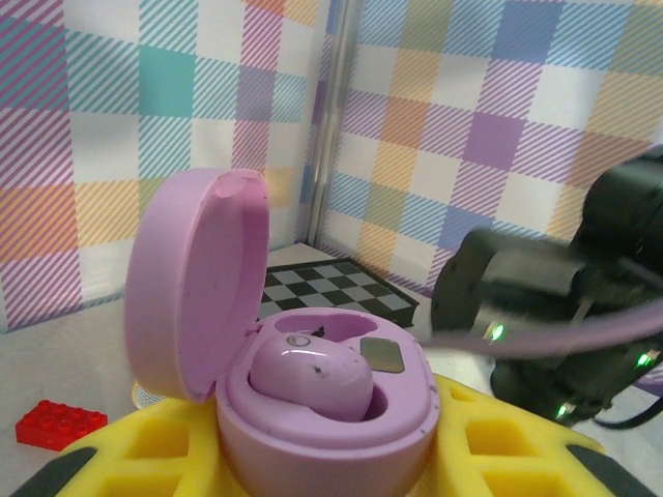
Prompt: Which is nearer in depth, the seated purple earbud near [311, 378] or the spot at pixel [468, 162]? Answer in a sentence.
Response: The seated purple earbud near [311, 378] and the spot at pixel [468, 162] differ in depth, and the closer of them is the seated purple earbud near [311, 378].

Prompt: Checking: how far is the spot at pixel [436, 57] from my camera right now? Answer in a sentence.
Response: The photo places the spot at pixel [436, 57] at a depth of 29.4 in.

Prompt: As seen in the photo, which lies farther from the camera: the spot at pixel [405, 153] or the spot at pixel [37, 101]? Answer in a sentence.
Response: Between the spot at pixel [37, 101] and the spot at pixel [405, 153], the one that lies farther from the camera is the spot at pixel [405, 153].

